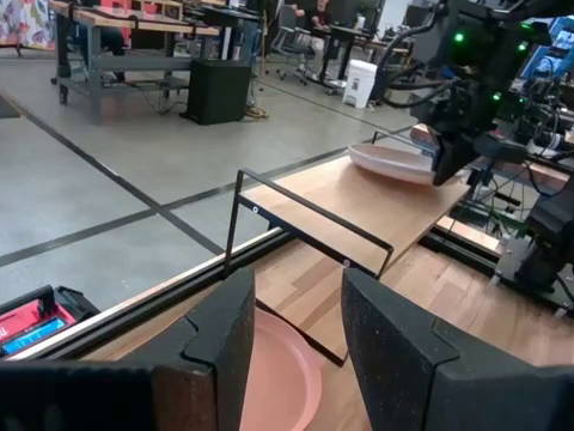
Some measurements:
What's the front-to-back distance from point (396,390) to point (98,87), relative to the camera? 3.27 m
what is distance of point (254,394) to the camera 0.41 m
how far away is point (113,101) from the camera in this shot 3.99 m
Point (193,98): less than 2.8 m from camera? nope
How much distance separates the camera from point (108,53)? 3.43 m
How far is point (458,90) from me, looking through this camera? 0.49 m
